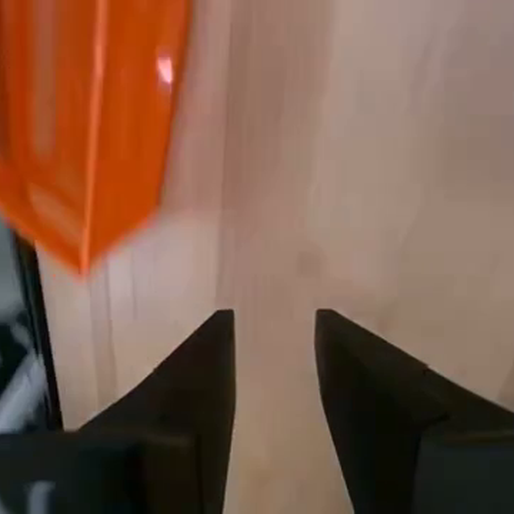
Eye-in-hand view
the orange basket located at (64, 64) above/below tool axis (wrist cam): 6.7 cm up
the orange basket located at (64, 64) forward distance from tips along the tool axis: 18.8 cm
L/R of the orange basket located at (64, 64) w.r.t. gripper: left
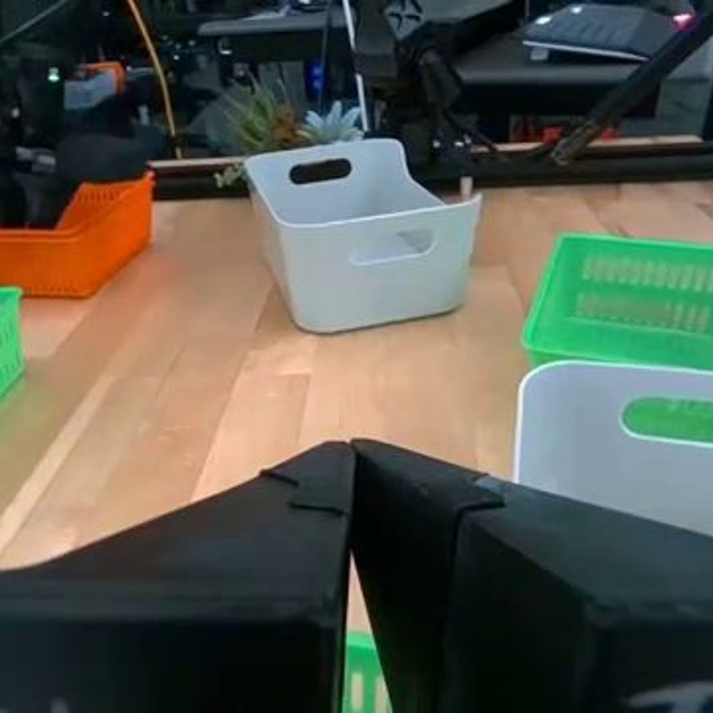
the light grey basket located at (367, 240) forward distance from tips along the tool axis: 32.8 cm
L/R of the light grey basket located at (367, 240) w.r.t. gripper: right
